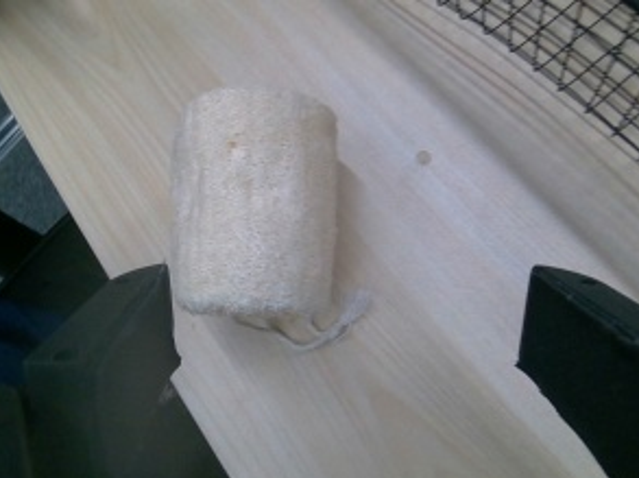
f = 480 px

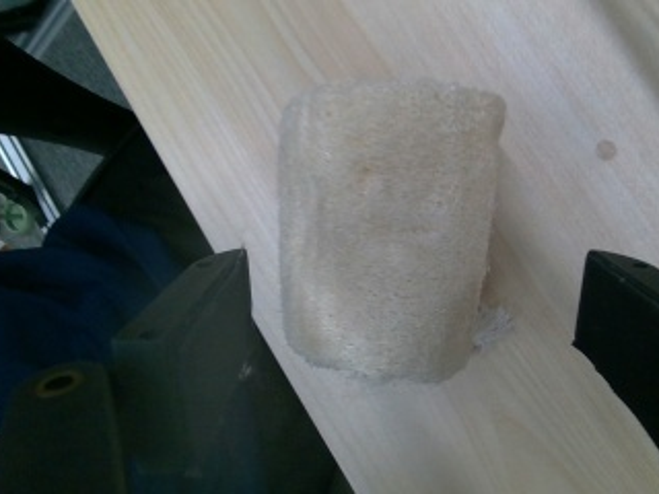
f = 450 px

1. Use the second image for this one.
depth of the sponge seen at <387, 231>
Somewhere near 112 mm.
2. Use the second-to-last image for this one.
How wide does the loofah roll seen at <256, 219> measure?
About 60 mm across.
